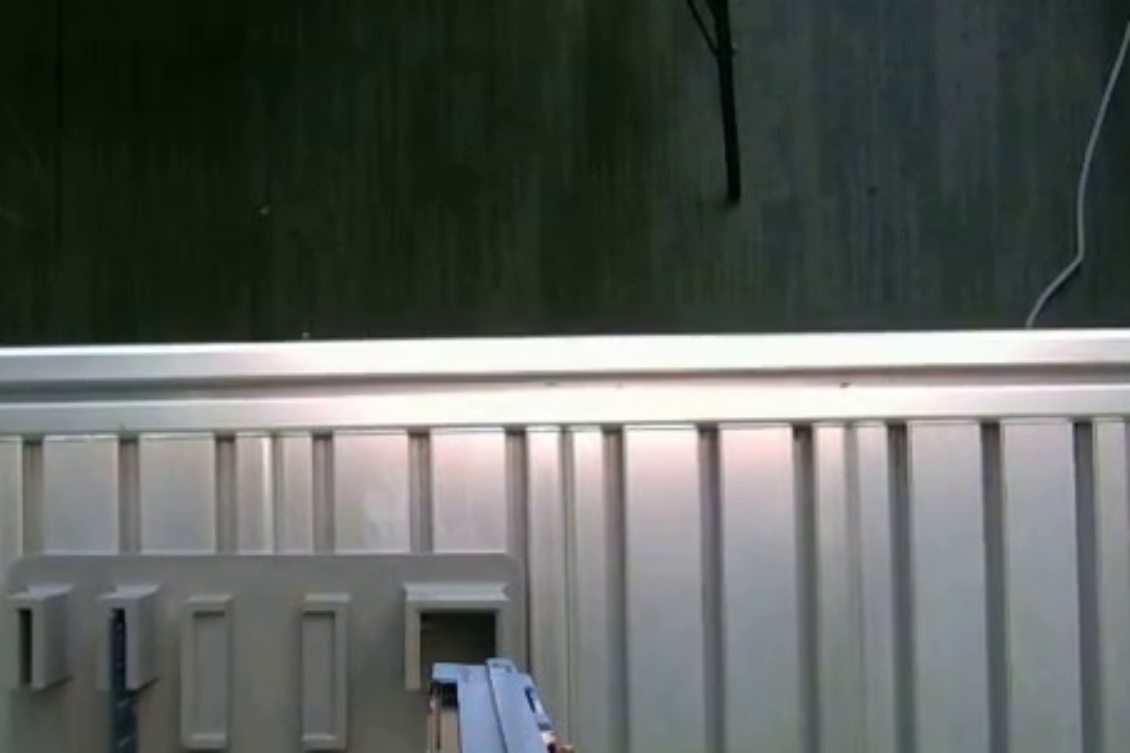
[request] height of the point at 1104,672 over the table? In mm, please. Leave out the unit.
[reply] 0
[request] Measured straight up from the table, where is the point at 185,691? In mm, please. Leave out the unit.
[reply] 16
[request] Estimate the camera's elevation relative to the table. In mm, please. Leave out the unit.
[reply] 405
